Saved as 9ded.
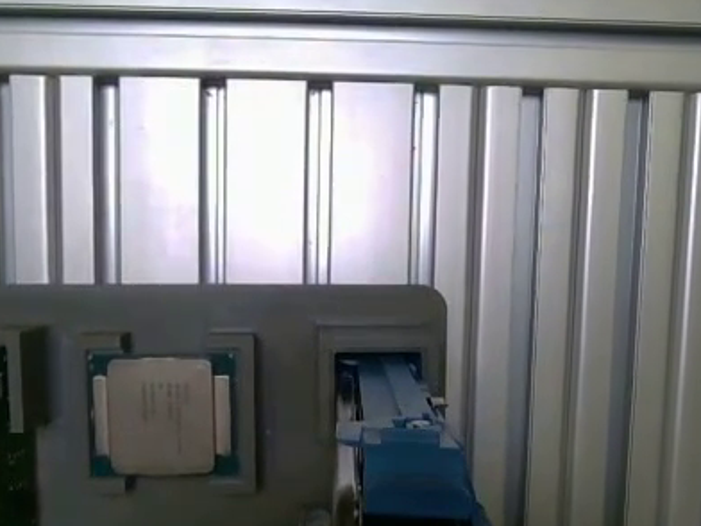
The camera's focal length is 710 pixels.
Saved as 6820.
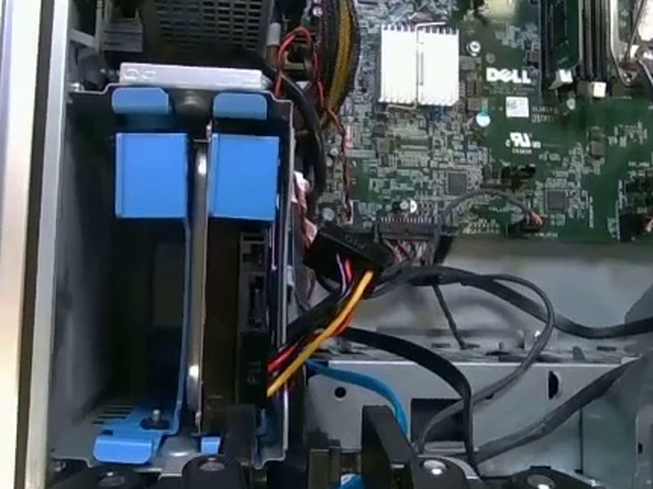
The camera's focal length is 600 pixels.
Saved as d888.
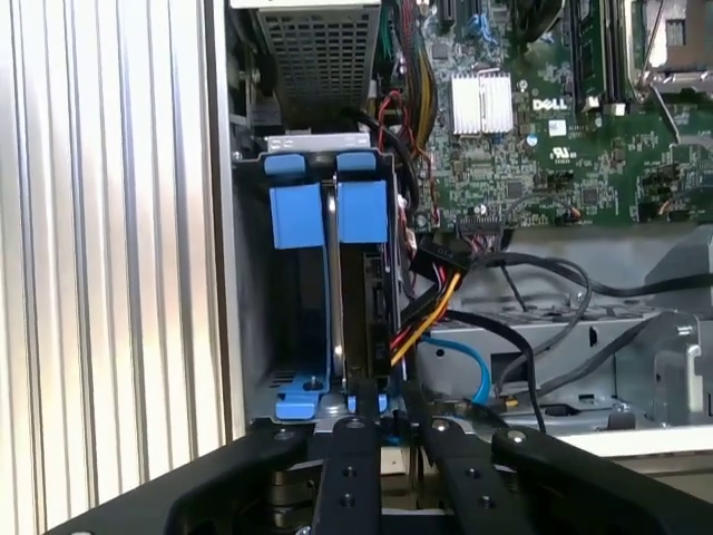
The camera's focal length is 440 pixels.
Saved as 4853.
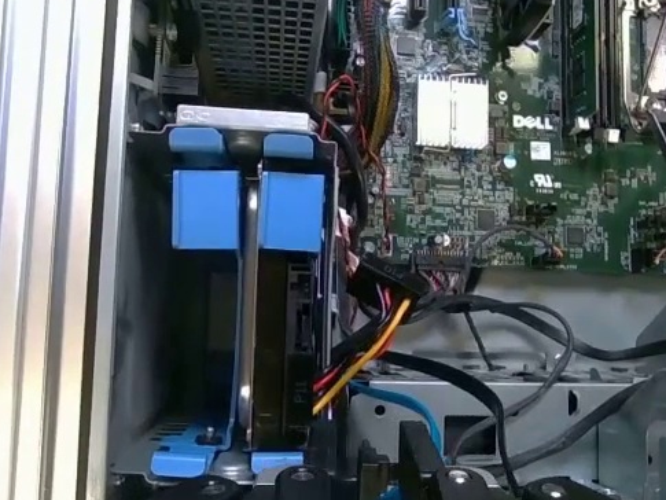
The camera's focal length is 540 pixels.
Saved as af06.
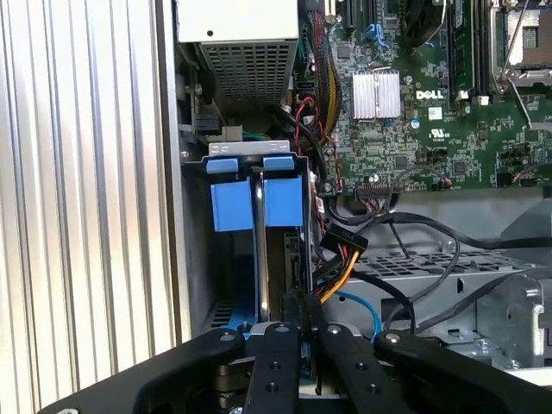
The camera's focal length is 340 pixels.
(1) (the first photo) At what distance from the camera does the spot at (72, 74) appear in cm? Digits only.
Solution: 26
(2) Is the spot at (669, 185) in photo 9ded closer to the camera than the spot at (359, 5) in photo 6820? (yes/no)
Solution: Yes
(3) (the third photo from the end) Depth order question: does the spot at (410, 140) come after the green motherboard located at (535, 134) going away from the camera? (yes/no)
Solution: No
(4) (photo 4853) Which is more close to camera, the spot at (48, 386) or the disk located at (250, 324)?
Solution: disk located at (250, 324)
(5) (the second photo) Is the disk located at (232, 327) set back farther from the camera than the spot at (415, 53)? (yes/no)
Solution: No
